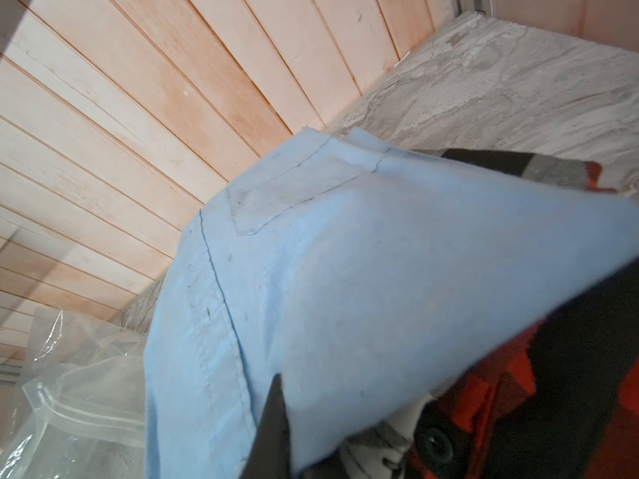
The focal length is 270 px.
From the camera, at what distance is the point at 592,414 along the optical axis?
0.379ft

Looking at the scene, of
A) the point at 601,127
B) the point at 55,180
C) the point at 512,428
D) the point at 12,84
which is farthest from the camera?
the point at 55,180

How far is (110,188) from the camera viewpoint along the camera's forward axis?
1.366ft

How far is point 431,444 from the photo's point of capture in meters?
0.124

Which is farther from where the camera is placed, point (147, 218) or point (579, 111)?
point (147, 218)

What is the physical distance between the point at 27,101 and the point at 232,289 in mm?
419

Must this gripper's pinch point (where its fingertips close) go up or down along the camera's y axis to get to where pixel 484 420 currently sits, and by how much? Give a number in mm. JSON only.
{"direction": "down", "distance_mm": 21}

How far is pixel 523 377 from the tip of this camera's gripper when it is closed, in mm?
101

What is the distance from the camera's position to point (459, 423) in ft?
0.394

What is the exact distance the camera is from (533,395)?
12.5 cm

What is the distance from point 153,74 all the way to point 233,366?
38.1cm

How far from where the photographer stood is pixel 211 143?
0.413m

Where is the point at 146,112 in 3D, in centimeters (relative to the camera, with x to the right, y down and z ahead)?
(-25.1, -17.1, 36.1)

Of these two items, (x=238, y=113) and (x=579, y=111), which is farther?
(x=238, y=113)

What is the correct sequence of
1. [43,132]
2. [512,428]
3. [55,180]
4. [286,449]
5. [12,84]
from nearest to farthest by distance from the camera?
[286,449]
[512,428]
[12,84]
[43,132]
[55,180]

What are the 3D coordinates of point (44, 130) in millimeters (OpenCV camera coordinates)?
(-388, -144, 338)

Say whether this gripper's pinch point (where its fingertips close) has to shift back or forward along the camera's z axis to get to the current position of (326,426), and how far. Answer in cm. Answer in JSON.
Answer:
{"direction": "back", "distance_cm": 2.6}

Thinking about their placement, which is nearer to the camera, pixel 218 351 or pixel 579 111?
pixel 218 351

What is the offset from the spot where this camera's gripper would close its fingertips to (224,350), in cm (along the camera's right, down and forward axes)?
(-4.1, 0.5, 4.2)

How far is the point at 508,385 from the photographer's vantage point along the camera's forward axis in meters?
0.124

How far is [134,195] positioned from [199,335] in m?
0.397

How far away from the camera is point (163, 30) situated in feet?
1.018

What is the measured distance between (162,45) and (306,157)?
0.280 metres

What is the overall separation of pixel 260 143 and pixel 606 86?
1.243ft

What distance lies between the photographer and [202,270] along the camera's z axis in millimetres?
182

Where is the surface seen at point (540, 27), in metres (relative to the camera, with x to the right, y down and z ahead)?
(0.232, -0.209, 0.306)

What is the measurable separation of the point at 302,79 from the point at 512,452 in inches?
16.38
